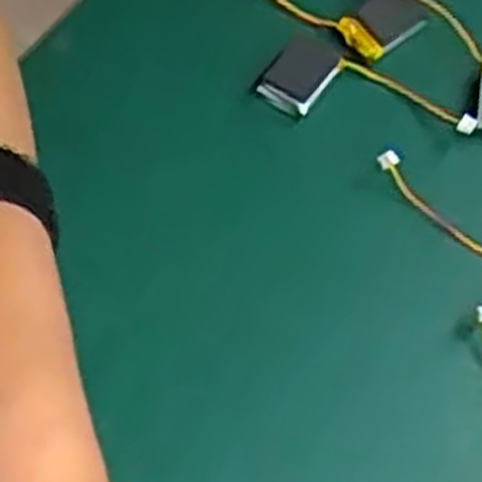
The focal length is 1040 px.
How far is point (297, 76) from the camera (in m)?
0.367
